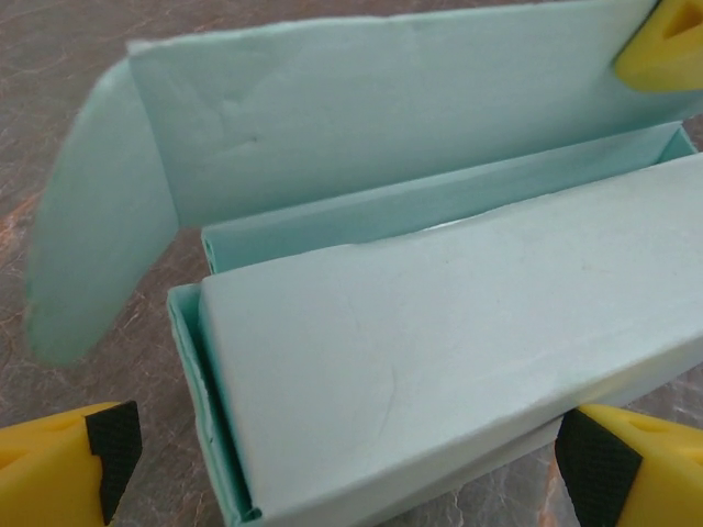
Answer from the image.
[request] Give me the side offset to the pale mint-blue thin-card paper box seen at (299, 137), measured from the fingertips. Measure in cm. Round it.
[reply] 1 cm to the left
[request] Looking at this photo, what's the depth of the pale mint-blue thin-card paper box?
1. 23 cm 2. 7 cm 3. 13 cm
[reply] 2
